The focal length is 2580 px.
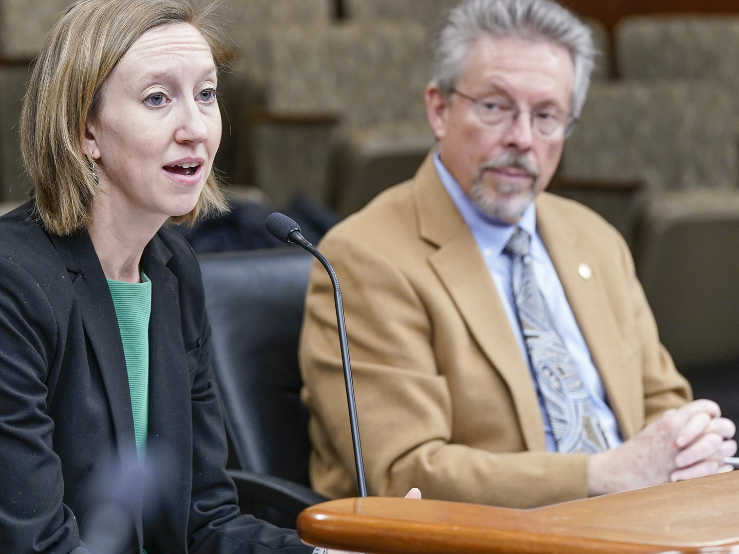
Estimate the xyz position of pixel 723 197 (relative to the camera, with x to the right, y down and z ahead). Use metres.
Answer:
(0.98, -0.22, 7.19)

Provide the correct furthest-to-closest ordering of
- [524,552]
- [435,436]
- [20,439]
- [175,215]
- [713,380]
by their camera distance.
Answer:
[713,380] → [435,436] → [175,215] → [20,439] → [524,552]

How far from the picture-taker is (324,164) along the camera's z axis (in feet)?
25.8

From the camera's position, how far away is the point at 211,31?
8.66 ft

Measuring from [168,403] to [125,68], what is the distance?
13.7 inches

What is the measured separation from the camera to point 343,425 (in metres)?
3.35

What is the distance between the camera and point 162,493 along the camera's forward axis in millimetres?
2527

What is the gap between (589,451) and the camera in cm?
346

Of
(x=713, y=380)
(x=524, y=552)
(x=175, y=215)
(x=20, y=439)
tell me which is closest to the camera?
(x=524, y=552)

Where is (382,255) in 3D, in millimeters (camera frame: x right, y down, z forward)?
(17, -29, 3440)

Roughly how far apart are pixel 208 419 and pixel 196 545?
14 cm

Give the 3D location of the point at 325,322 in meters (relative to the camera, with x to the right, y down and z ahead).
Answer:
(-0.06, 0.06, 3.44)

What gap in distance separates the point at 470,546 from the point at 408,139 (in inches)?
231

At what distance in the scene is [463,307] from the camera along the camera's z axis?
3405 mm

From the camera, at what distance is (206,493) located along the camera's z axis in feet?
9.16

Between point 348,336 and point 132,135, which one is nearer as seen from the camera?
point 132,135

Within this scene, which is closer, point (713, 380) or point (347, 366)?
point (347, 366)

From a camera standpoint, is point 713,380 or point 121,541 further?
point 713,380

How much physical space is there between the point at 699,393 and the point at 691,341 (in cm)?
29

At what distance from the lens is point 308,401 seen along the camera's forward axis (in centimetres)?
353

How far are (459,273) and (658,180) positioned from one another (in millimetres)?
4811

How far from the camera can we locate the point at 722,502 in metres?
1.67

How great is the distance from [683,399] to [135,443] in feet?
5.25
